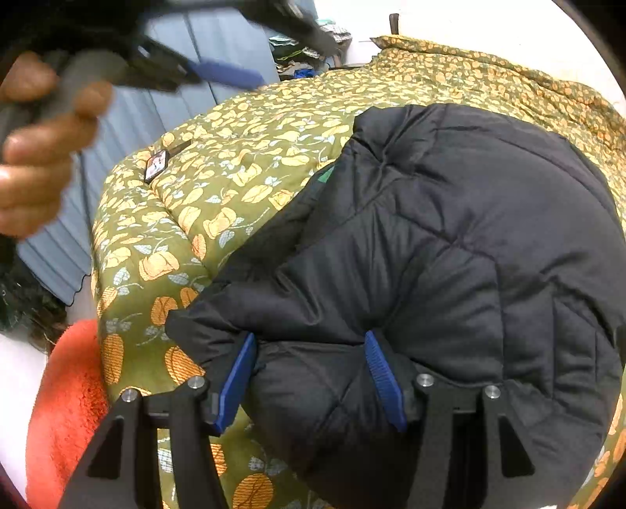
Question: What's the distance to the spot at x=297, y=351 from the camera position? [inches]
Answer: It's about 4.3in away.

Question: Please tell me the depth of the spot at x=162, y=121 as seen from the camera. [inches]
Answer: The spot at x=162, y=121 sits about 43.7in away.

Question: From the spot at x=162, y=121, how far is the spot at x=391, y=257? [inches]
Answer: They're about 66.4in apart.

